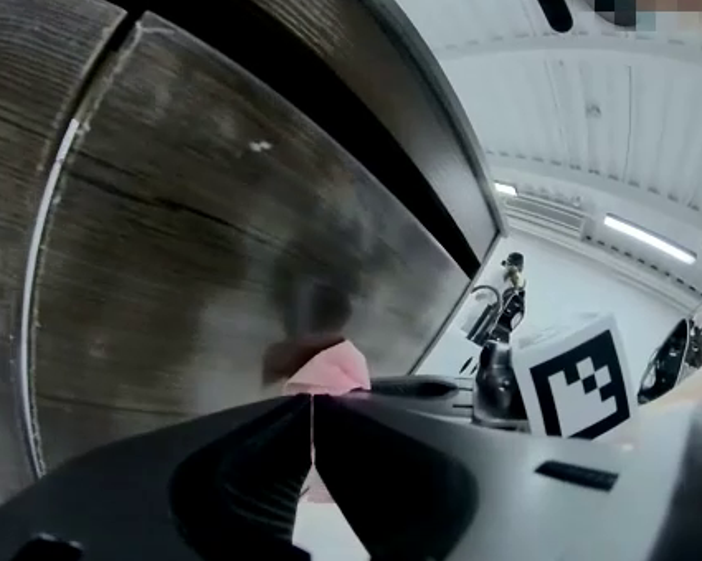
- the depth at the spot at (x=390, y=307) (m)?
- The camera is 0.223 meters from the spot at (x=390, y=307).
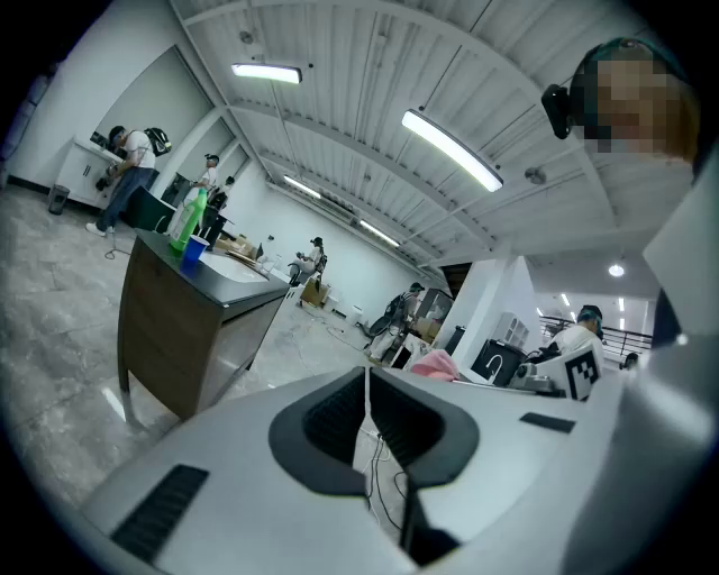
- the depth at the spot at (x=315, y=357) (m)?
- The camera is 1.936 meters from the spot at (x=315, y=357).
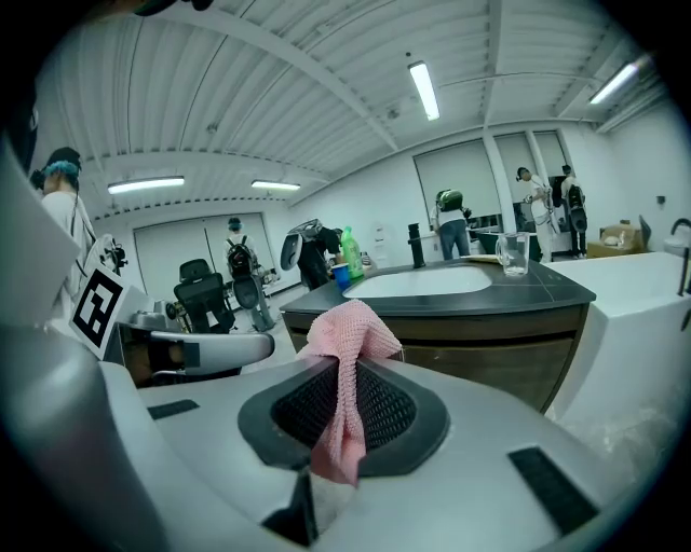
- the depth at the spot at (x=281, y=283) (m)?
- The camera is 4.875 meters from the spot at (x=281, y=283).
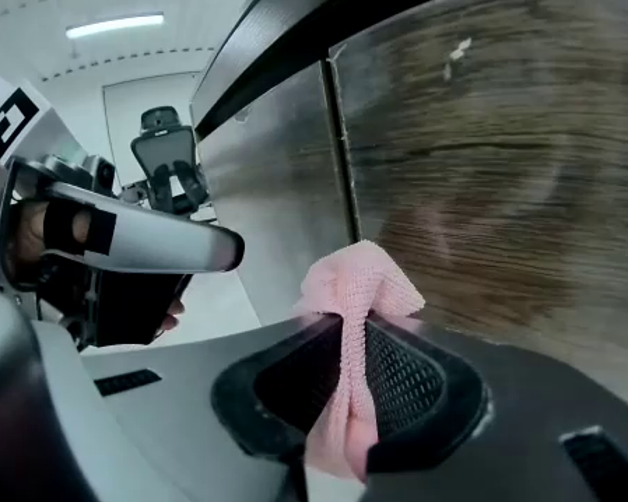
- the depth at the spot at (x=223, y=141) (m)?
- The camera is 0.255 meters from the spot at (x=223, y=141).
